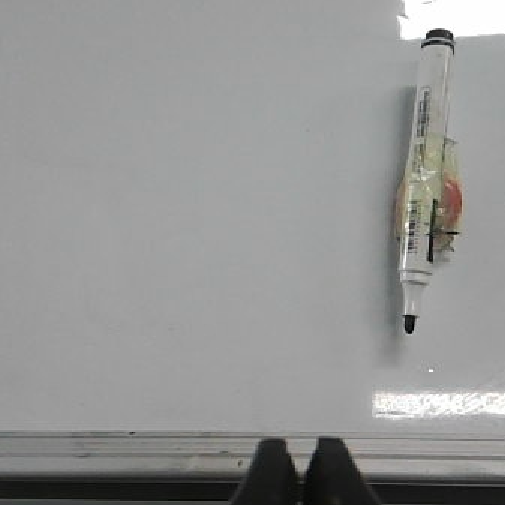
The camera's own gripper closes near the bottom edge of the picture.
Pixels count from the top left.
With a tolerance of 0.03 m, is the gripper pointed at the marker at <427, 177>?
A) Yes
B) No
B)
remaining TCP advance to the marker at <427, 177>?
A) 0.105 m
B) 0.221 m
B)
